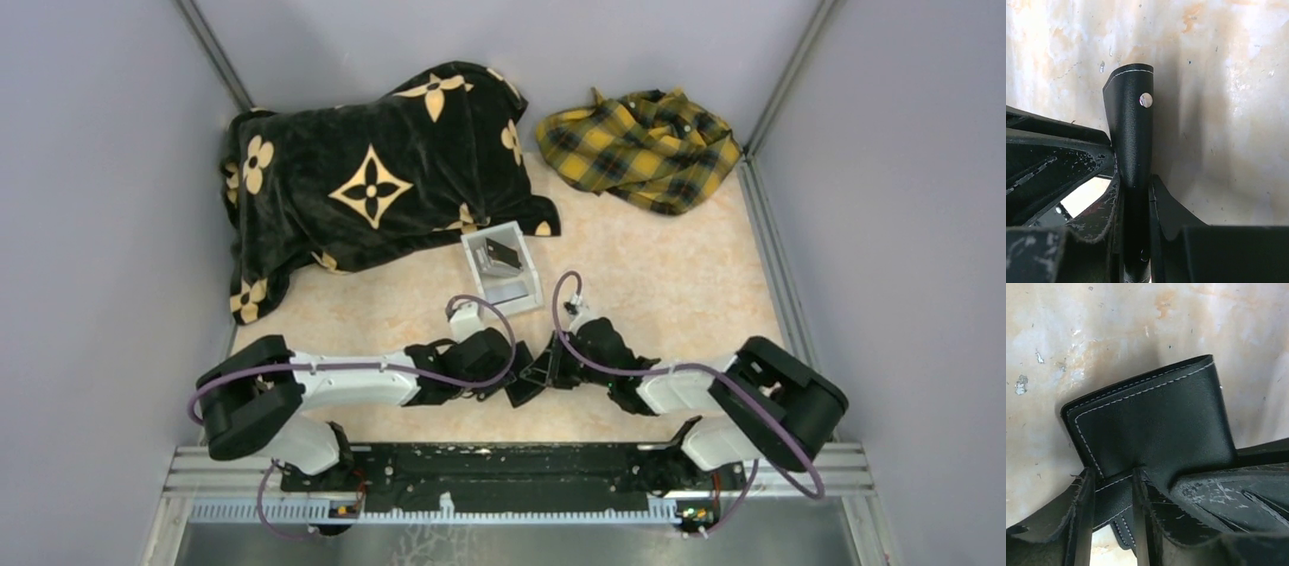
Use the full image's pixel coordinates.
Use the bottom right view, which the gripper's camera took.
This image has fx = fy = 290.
The Euclidean distance from the gripper fingertips to the card holder at pixel (1151, 422) is 3.5 centimeters.
